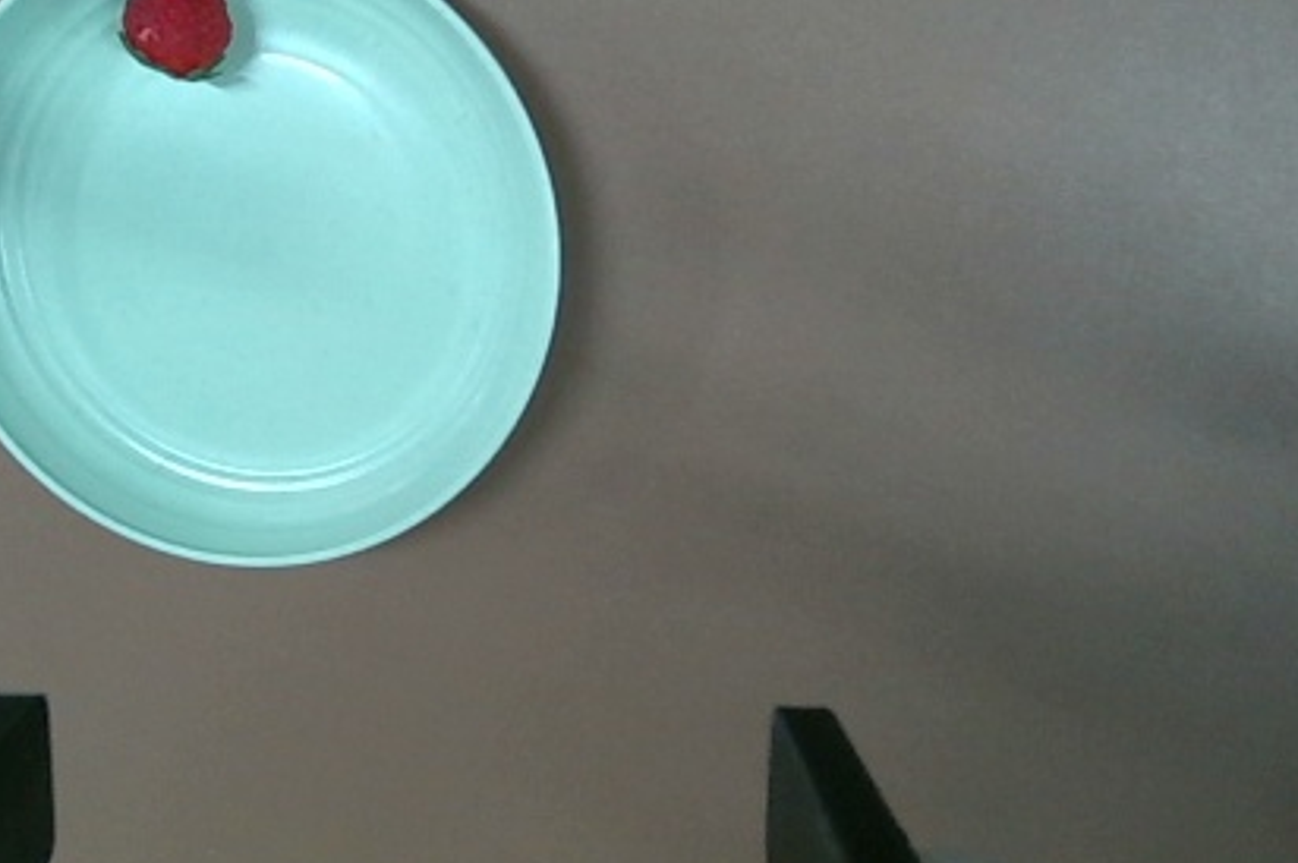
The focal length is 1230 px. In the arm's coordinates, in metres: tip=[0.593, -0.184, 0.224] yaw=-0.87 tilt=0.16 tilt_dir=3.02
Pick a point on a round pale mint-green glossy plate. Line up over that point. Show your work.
Round pale mint-green glossy plate: at (244, 300)
Spot straight below the gripper: (536, 387)
Gap right in the picture ~ -0.095 m
Gap up in the picture ~ 0.021 m
Picture right, in the arm's axes = (cos(yaw), sin(yaw)) = (cos(-0.87), sin(-0.87)) = (0.645, -0.764)
Picture up, in the arm's axes = (-sin(yaw), cos(yaw)) = (0.764, 0.645)
Move = gap right * picture right + gap up * picture up = -0.095 * (0.645, -0.764) + 0.021 * (0.764, 0.645) = (-0.045, 0.086) m
Target = tip + move = (0.593, -0.184) + (-0.045, 0.086) = (0.548, -0.098) m
Distance to move = sqrt((-0.045)**2 + 0.086**2) = 0.097 m
Already lined up (within 0.02 m)? 0.097 >= 0.02, so no
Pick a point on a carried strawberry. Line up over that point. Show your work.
Carried strawberry: at (174, 17)
Spot straight below the gripper: (536, 387)
Gap right in the picture ~ -0.099 m
Gap up in the picture ~ 0.109 m
Picture right, in the arm's axes = (cos(yaw), sin(yaw)) = (cos(-0.87), sin(-0.87)) = (0.645, -0.764)
Picture up, in the arm's axes = (-sin(yaw), cos(yaw)) = (0.764, 0.645)
Move = gap right * picture right + gap up * picture up = -0.099 * (0.645, -0.764) + 0.109 * (0.764, 0.645) = (0.019, 0.146) m
Target = tip + move = (0.593, -0.184) + (0.019, 0.146) = (0.612, -0.038) m
Distance to move = sqrt(0.019**2 + 0.146**2) = 0.147 m
Already lined up (within 0.02 m)? 0.147 >= 0.02, so no
